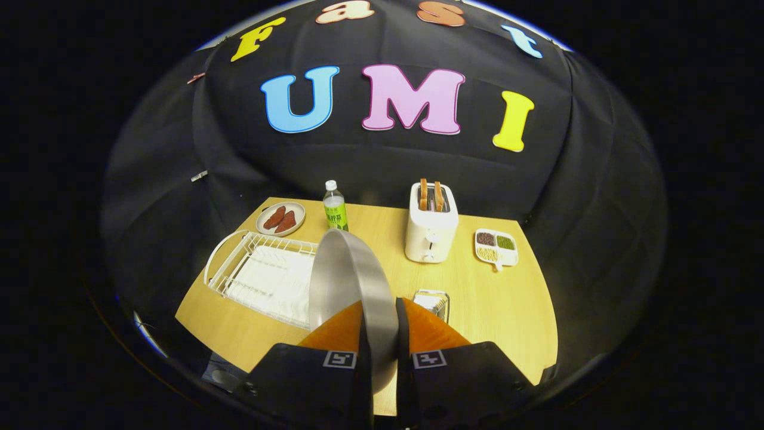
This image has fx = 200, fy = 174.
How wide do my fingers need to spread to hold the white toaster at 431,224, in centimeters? 11.6 cm.
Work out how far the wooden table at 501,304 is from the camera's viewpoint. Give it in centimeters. 38.9 cm.
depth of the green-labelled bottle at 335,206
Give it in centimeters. 49.4 cm.
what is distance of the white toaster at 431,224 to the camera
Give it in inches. 16.7 in.
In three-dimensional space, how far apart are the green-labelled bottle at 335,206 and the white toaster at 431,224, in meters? 0.248 m.
